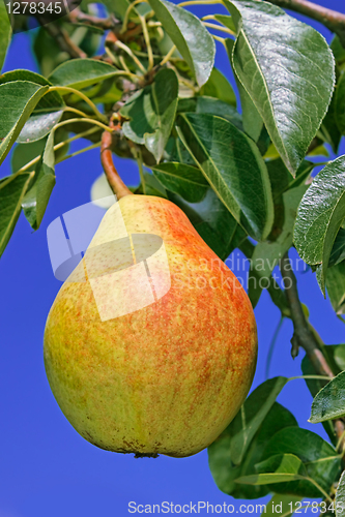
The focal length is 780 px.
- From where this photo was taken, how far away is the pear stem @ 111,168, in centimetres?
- 30.4cm from the camera.
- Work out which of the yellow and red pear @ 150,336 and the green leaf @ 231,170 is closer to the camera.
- It looks like the yellow and red pear is nearer.
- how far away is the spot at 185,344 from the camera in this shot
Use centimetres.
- Looks like 24.5cm.
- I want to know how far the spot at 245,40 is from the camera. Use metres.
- Somewhere near 0.275m.
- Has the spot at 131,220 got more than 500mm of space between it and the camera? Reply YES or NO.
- NO
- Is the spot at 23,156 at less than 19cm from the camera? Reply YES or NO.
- NO
